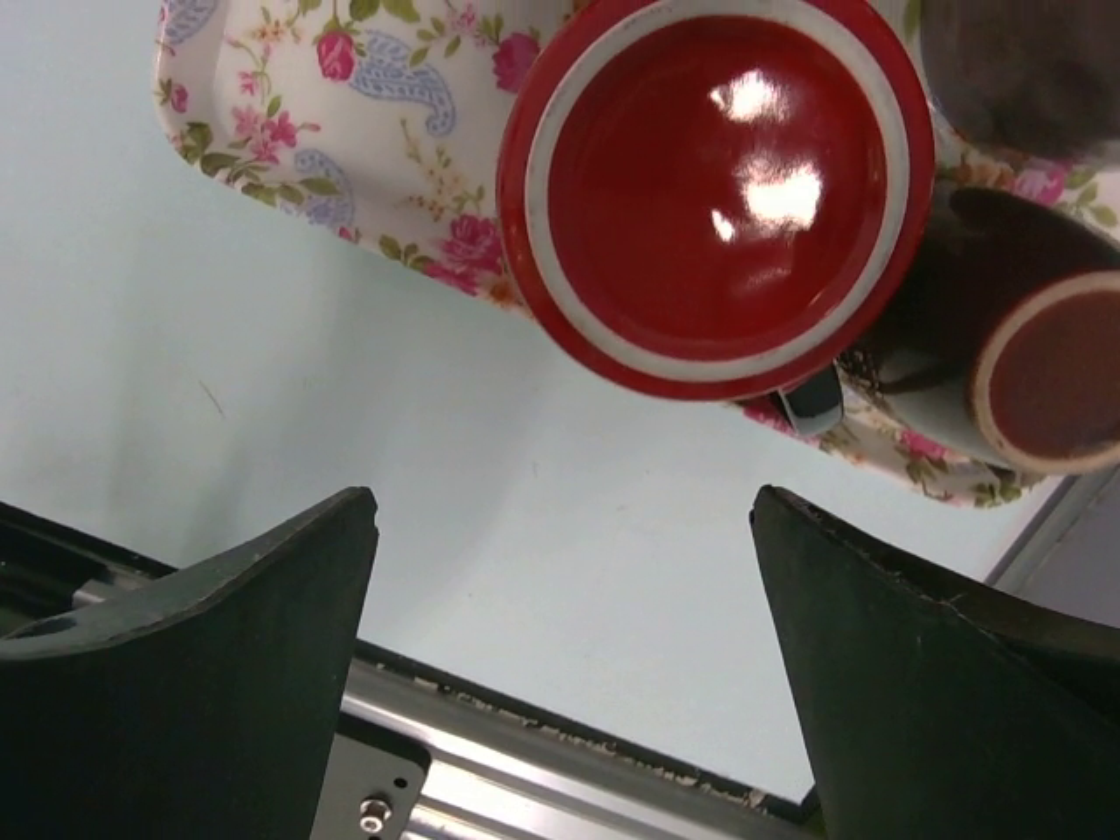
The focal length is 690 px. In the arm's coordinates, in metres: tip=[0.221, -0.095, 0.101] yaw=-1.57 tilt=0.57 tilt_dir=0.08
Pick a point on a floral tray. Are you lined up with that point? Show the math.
Floral tray: pixel (263, 88)
Spot straight below the gripper: (579, 389)
Error right in the image ≈ -0.095 m
Error up in the image ≈ 0.095 m
Image right, in the arm's axes = (cos(yaw), sin(yaw)) = (cos(-1.57), sin(-1.57)) = (0.001, -1.000)
Image up, in the arm's axes = (-sin(yaw), cos(yaw)) = (1.000, 0.001)
Move = error right × image right + error up × image up = -0.095 × (0.001, -1.000) + 0.095 × (1.000, 0.001) = (0.095, 0.095) m
New position = tip + move = (0.221, -0.095) + (0.095, 0.095) = (0.316, 0.000) m
Length of the move = √(0.095² + 0.095²) = 0.134 m
Lined up (within 0.02 m)? 0.134 ≥ 0.02, so no
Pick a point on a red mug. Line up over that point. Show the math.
Red mug: pixel (709, 184)
Spot straight below the gripper: (579, 389)
Error right in the image ≈ 0.028 m
Error up in the image ≈ 0.065 m
Image right, in the arm's axes = (cos(yaw), sin(yaw)) = (cos(-1.57), sin(-1.57)) = (0.001, -1.000)
Image up, in the arm's axes = (-sin(yaw), cos(yaw)) = (1.000, 0.001)
Move = error right × image right + error up × image up = 0.028 × (0.001, -1.000) + 0.065 × (1.000, 0.001) = (0.065, -0.028) m
New position = tip + move = (0.221, -0.095) + (0.065, -0.028) = (0.286, -0.123) m
Length of the move = √(0.065² + (-0.028)²) = 0.071 m
Lined up before the move (within 0.02 m)? 0.071 ≥ 0.02, so no
